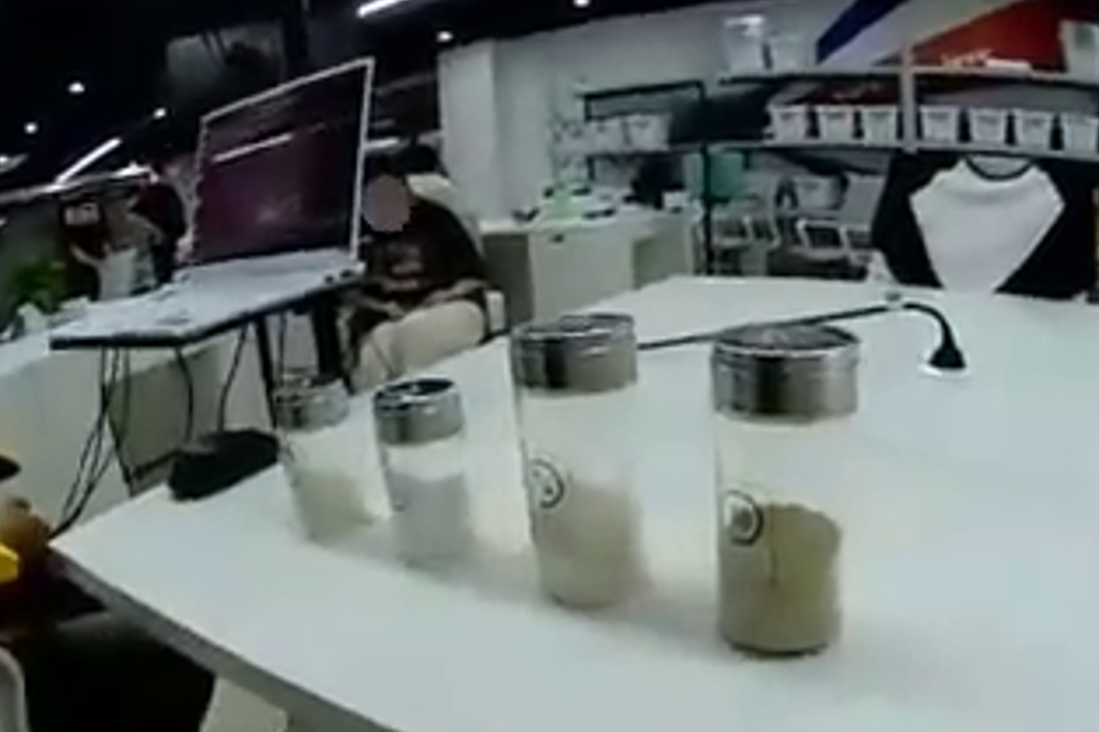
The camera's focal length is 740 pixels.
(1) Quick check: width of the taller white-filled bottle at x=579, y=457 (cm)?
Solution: 4.7cm
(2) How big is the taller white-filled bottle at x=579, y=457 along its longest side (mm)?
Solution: 126mm
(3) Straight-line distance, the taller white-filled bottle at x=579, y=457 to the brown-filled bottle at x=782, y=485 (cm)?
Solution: 8.7cm
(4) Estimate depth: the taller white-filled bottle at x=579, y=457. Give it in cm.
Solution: 30.0cm
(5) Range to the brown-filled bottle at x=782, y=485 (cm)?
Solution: 25.8cm
